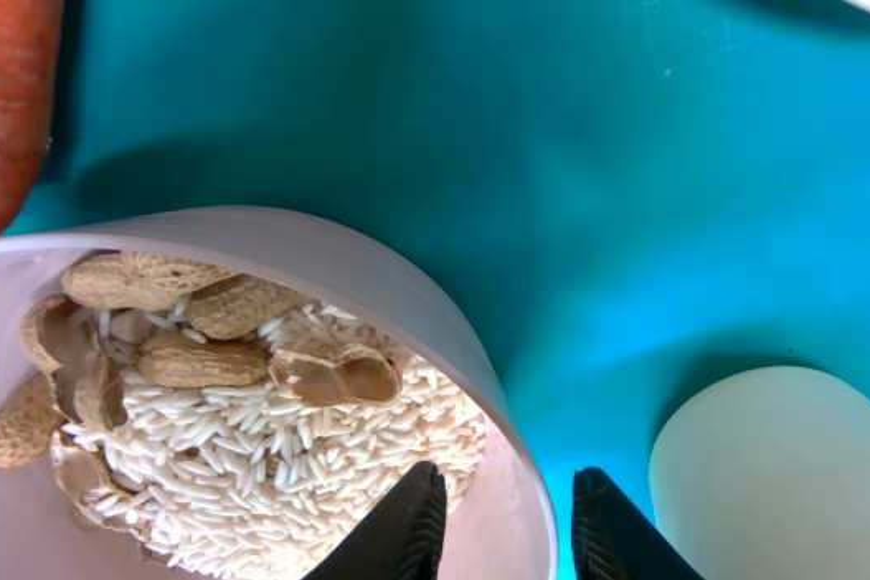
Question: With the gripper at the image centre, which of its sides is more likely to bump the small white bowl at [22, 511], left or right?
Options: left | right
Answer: left

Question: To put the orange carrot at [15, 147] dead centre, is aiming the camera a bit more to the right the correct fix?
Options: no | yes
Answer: no

